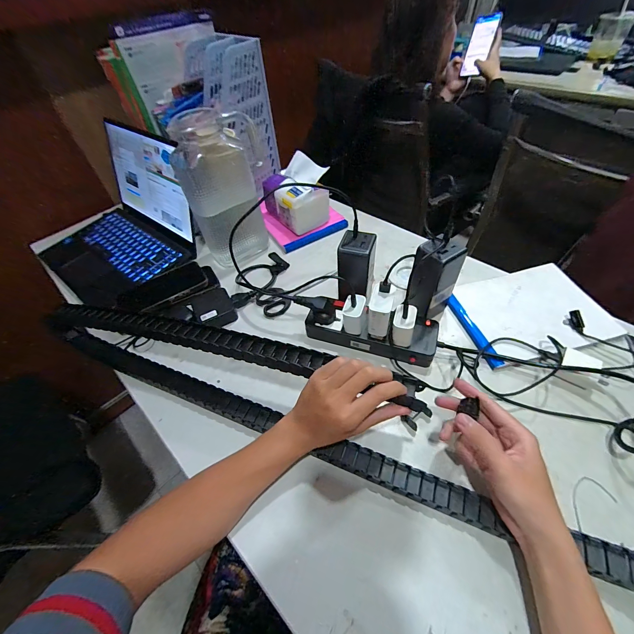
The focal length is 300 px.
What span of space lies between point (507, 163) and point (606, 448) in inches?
25.88

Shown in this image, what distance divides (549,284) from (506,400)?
0.849 ft

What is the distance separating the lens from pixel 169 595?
0.95 m

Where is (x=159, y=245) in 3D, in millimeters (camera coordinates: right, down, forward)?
(-353, -161, 676)

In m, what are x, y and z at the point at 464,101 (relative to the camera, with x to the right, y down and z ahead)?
(0.539, -0.786, 1.098)

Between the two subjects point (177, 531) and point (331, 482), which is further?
point (331, 482)

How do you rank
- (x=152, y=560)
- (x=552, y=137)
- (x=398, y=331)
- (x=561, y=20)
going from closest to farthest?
(x=152, y=560) → (x=398, y=331) → (x=552, y=137) → (x=561, y=20)

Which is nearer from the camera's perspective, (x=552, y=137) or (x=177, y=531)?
(x=177, y=531)

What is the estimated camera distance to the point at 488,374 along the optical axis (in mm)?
432

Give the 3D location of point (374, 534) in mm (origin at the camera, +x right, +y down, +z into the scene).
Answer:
(63, 236, 325)

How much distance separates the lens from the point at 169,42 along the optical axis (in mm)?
680

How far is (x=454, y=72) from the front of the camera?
1.09 metres

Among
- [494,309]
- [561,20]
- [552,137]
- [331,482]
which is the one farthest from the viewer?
[561,20]

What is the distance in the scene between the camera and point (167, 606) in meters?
0.94

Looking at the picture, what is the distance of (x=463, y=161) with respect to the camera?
0.91 m

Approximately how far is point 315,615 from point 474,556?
0.17 m

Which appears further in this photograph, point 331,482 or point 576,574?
point 331,482

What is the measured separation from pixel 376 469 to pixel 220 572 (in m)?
0.37

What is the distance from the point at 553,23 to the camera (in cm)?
150.6

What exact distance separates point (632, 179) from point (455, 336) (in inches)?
17.77

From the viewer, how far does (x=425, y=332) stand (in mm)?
448

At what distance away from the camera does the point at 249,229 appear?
2.021 ft

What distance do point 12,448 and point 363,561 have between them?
3.299ft
